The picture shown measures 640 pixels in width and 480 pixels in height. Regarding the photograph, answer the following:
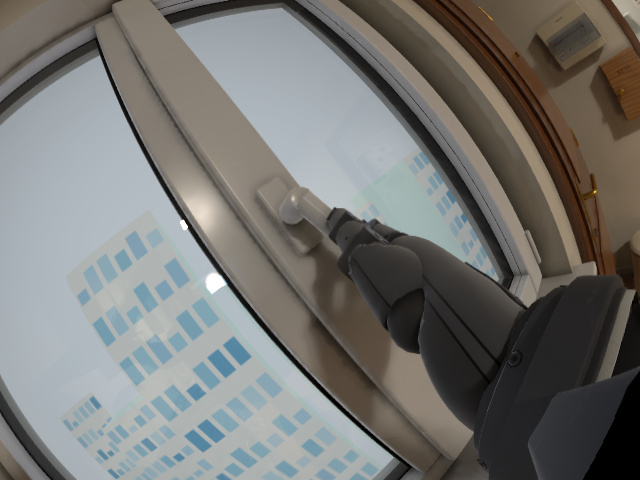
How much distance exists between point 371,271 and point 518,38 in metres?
1.606

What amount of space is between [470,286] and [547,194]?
0.529m

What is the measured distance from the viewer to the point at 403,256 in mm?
97

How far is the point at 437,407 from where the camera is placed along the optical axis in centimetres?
24.0

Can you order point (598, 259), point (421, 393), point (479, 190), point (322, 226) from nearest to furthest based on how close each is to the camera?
point (322, 226)
point (421, 393)
point (479, 190)
point (598, 259)

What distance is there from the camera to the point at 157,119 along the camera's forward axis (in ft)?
0.717

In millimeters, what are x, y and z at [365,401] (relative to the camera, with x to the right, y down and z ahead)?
(48, 172, 234)

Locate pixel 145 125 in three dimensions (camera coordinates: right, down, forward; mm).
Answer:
(-187, -123, 212)

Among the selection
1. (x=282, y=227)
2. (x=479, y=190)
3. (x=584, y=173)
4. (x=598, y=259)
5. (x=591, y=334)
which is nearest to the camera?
(x=591, y=334)

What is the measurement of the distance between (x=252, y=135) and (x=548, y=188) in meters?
0.573

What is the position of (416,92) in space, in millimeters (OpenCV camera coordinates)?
(164, -251, 367)

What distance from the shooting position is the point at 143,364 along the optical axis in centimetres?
1060.9

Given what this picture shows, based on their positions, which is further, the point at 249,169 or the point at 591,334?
the point at 249,169

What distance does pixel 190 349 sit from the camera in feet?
39.004

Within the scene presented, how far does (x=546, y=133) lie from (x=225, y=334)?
48.287 ft

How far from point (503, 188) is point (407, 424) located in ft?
1.538

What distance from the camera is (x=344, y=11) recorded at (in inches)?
14.37

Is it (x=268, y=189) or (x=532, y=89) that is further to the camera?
(x=532, y=89)

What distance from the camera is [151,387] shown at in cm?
1042.3

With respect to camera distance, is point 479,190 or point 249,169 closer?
point 249,169

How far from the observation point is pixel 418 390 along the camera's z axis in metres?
0.235

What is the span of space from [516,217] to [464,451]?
0.430 metres

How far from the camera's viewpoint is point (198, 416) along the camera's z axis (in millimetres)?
10970
